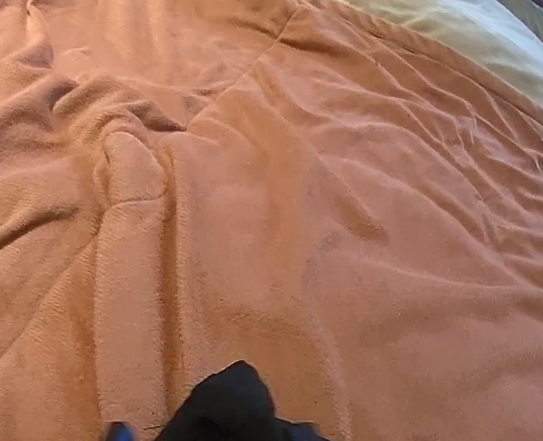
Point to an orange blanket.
<135, 153>

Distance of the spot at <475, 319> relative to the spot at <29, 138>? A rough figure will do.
25 centimetres

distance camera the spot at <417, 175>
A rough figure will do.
29 centimetres

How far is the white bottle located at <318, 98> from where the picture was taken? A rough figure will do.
White bottle not found

